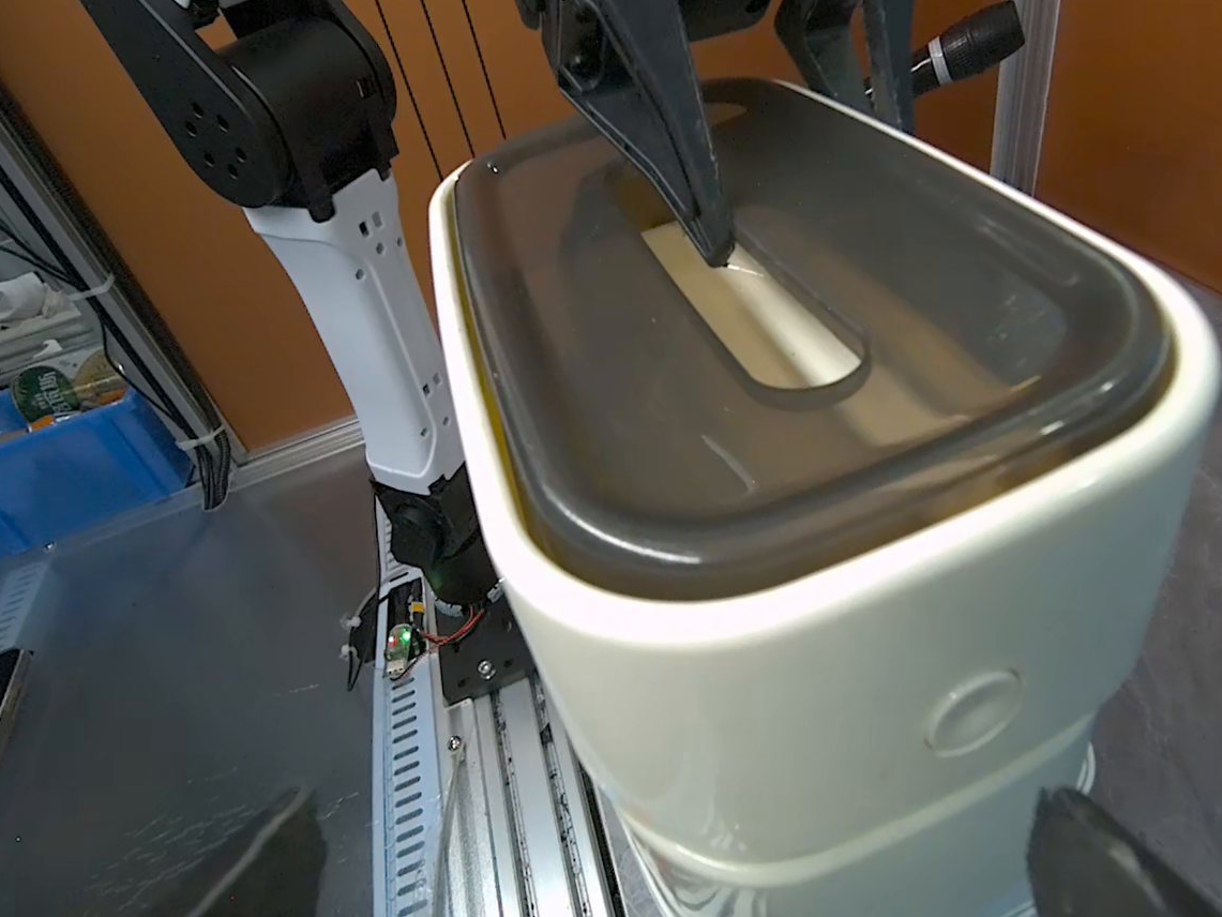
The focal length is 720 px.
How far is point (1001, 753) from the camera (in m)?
0.12
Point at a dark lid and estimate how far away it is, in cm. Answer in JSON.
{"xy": [704, 477], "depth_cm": 10.1}
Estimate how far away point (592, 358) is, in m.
0.13
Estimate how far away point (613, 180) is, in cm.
19.7
